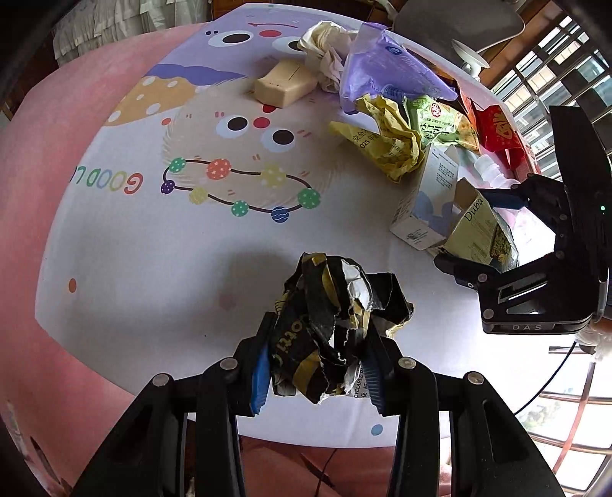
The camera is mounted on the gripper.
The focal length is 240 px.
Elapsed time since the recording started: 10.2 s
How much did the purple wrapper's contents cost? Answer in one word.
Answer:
Unknown
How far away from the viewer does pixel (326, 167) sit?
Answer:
Roughly 16.4 cm
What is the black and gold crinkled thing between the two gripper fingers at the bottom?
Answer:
A crumpled piece of packaging
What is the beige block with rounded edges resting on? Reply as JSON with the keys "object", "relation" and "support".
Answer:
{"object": "beige block", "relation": "on", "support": "table"}
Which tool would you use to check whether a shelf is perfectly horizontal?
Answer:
A spirit level
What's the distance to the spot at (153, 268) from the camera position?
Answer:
Roughly 12.3 cm
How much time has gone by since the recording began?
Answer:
The recording has been going for 10.2 s.
